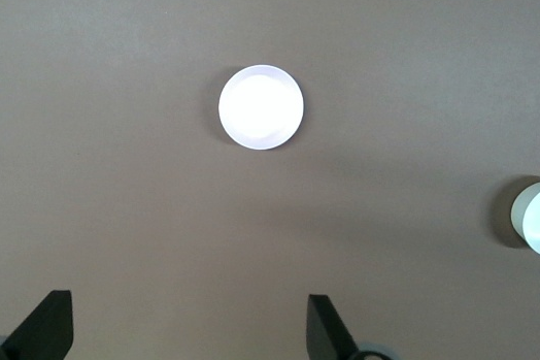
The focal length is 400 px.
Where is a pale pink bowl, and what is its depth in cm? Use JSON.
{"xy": [261, 106], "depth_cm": 60.4}
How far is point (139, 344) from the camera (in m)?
0.692
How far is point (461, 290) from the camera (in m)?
0.642
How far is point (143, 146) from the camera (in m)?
0.634
